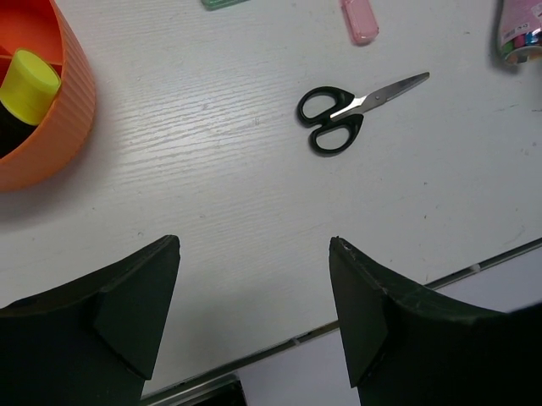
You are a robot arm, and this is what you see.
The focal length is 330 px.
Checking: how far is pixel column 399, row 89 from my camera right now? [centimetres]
33.9 centimetres
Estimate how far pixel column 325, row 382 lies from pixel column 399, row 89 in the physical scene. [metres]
0.301 metres
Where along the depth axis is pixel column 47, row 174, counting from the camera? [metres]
0.238 metres
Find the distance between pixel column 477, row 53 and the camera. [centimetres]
36.5 centimetres
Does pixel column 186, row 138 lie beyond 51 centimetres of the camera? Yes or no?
no
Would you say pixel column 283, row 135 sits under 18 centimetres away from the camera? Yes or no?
no
